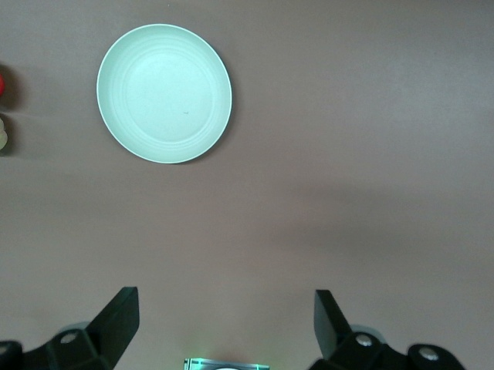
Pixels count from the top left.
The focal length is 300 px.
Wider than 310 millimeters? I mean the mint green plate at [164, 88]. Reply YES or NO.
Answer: NO
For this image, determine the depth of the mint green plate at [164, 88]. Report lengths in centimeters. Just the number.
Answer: 51.8
